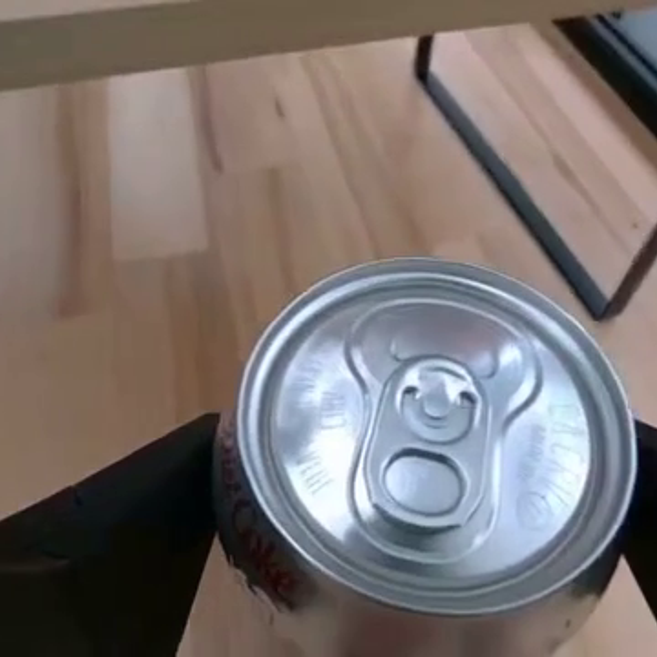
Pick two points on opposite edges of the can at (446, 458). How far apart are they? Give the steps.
True span: about 6.1 cm
Opposite edges: (218, 458), (636, 458)
Span in the image = 636 - 218 = 418 px
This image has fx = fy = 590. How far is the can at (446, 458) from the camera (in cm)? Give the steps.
Distance from the camera = focal length * true span / span in the image = 590 * 6.1 / 418 = 8.6 cm
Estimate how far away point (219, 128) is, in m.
0.32
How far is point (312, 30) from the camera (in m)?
0.12
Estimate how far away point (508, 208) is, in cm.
28.8
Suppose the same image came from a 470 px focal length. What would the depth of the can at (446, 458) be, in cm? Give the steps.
Distance from the camera = focal length * true span / span in the image = 470 * 6.1 / 418 = 6.9 cm
